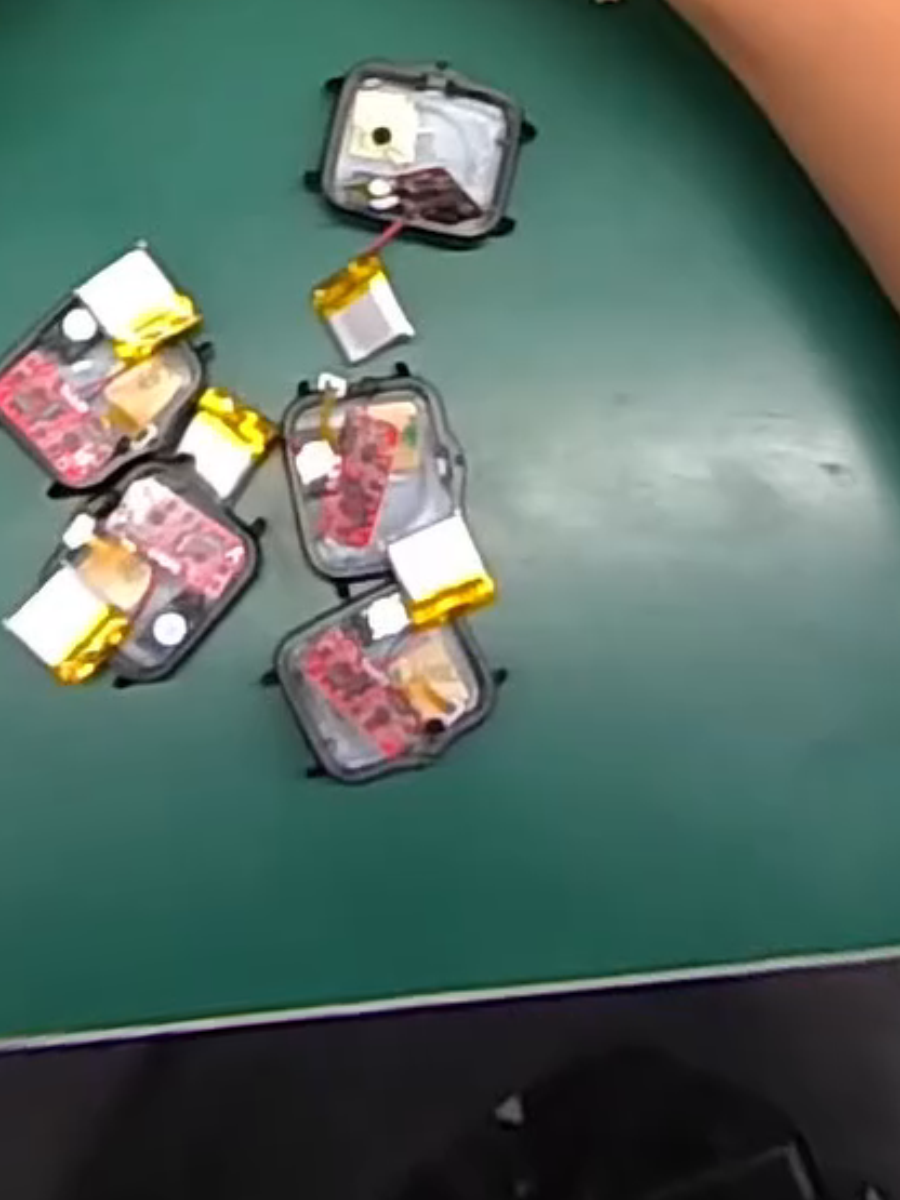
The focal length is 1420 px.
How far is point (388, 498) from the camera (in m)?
0.31
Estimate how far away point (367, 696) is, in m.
0.31
